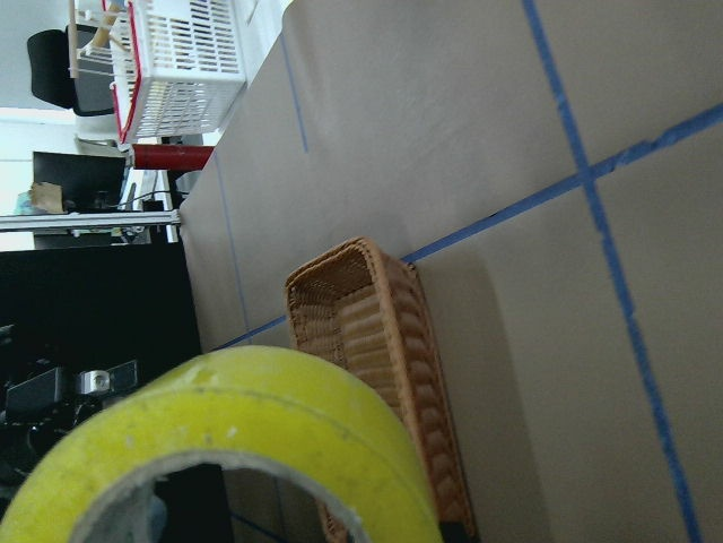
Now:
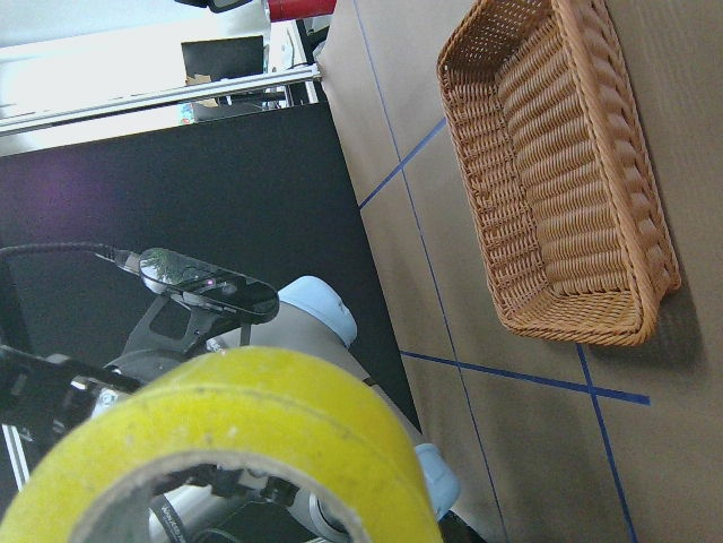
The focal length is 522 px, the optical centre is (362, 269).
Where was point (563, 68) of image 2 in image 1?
[388, 324]
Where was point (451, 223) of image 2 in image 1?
hidden
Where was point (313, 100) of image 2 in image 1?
[170, 239]
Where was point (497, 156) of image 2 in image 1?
hidden
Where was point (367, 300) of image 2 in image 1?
hidden
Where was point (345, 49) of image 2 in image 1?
[206, 210]
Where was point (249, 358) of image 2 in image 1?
on the gripper
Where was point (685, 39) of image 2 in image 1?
[474, 341]
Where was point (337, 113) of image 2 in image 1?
[191, 261]
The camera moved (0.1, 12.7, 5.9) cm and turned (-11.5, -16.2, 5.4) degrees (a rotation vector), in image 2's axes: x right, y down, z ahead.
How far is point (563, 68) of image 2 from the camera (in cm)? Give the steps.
Match in image 1: (388, 324)
Lens distortion: small
Without the rotation = (388, 324) rotated by (11.5, 16.2, -5.4) degrees = (543, 208)
Disparity in y = 208 − 68 = 140 px
Pixels from centre = 208 − 269 = -61 px
Depth = (focal length × move down − pixels from centre × move ahead) ÷ disparity = (522 × 12.7 − (-61) × 5.9) ÷ 140 = (6629.4 − (-359.9)) ÷ 140 = 6989.3 ÷ 140 = 49.9 cm
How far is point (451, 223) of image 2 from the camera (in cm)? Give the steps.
Match in image 1: hidden, so can't triangulate
Depth ≈ 86.5 cm
